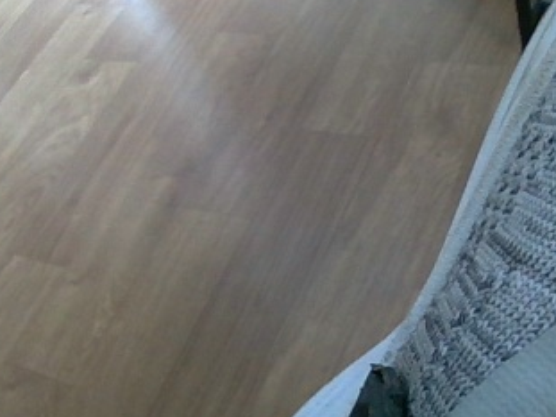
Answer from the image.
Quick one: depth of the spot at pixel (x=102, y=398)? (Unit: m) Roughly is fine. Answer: ~0.78 metres
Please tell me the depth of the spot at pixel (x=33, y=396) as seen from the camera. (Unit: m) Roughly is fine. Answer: ~0.82 metres
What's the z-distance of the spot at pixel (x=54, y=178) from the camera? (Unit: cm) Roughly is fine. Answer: ~103 centimetres
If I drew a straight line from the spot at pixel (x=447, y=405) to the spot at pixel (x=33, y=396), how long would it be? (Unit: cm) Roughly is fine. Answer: ~82 centimetres
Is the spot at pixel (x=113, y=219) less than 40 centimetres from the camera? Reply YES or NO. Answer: NO
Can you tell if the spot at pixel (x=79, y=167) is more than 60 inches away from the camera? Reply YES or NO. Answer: NO
